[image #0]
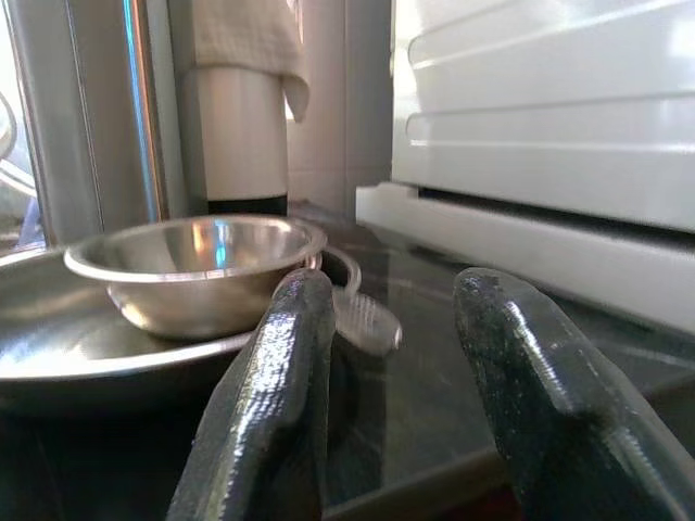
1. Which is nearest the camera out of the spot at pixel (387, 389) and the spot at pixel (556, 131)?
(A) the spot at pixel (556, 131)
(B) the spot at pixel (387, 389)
B
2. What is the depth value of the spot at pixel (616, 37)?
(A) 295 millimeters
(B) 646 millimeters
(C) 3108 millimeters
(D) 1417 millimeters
A
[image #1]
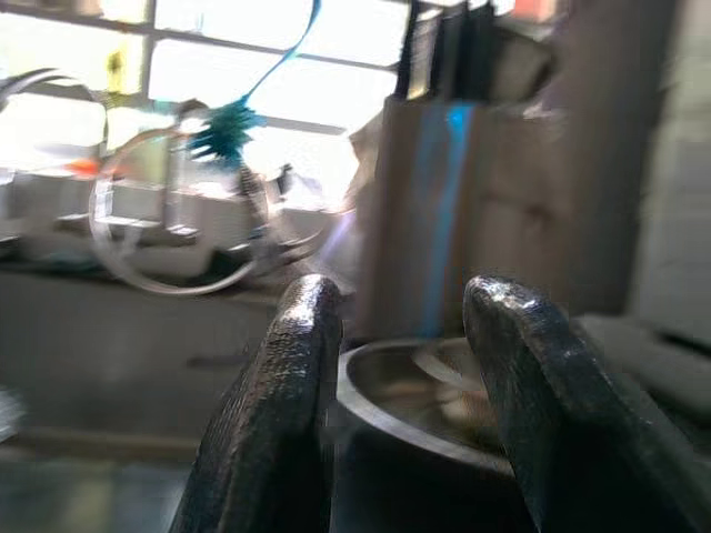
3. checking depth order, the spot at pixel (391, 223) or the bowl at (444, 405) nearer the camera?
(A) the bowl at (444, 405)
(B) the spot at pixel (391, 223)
A
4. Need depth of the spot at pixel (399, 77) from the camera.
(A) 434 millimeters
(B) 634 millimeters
A
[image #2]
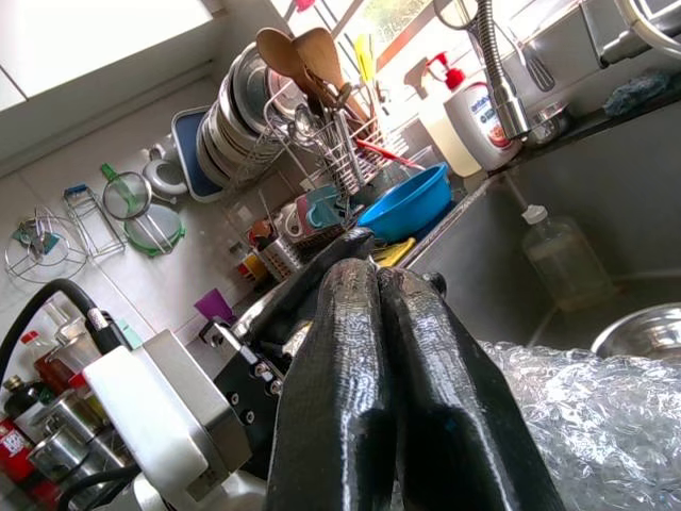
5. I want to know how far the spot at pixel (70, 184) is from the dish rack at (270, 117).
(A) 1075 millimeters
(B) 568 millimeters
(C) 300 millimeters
B
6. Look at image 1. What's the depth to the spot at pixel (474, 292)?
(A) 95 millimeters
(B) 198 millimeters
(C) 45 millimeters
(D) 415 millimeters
A
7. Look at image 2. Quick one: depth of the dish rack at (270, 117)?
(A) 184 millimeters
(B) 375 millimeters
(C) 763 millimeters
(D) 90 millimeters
C
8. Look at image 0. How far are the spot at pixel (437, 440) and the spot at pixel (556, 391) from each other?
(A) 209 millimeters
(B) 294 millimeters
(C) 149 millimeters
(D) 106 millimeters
D
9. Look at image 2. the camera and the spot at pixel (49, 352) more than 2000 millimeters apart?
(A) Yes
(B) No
B
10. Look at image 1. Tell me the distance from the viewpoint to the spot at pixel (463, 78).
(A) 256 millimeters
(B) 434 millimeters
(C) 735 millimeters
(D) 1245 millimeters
B
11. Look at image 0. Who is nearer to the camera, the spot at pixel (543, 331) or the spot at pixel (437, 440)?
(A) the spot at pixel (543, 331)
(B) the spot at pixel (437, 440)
A
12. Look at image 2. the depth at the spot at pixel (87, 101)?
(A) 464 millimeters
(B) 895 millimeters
B
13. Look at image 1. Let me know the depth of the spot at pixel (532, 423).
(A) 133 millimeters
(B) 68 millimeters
B
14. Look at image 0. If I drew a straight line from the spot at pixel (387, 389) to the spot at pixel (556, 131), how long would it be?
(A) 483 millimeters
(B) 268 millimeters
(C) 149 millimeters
B
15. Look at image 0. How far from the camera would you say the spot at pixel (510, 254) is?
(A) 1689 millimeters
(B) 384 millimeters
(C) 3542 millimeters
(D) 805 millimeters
B
